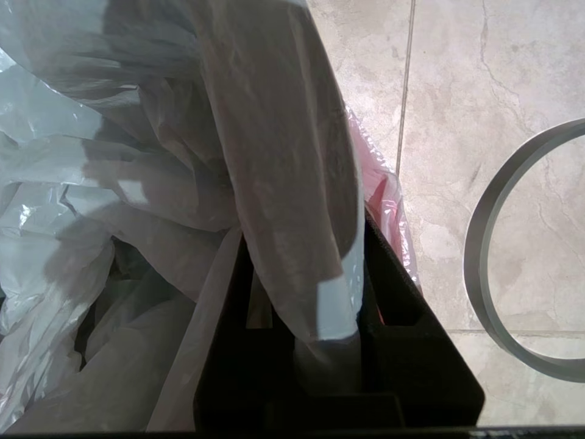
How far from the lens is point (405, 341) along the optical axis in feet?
0.24

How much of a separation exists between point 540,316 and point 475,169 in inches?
5.32

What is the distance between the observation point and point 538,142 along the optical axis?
1.032 ft

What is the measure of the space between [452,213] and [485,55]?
123 mm

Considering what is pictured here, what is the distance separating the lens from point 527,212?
321 mm

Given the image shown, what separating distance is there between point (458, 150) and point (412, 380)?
0.28 m

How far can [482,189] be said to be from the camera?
320mm

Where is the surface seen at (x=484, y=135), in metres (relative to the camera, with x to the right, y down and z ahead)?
(0.151, -0.067, 0.315)

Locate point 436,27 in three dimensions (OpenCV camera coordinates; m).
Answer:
(0.109, -0.145, 0.301)

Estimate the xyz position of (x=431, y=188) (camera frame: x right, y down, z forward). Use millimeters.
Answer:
(109, -25, 316)

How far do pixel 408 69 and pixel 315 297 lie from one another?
274mm

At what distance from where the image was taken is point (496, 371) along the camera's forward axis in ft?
1.14

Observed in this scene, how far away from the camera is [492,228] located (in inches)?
12.56

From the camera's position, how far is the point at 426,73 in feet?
1.00

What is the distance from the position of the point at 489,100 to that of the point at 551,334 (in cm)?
20.1

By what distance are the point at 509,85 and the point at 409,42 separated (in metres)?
0.09

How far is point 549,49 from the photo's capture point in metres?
0.31

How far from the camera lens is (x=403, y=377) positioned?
2.64 inches
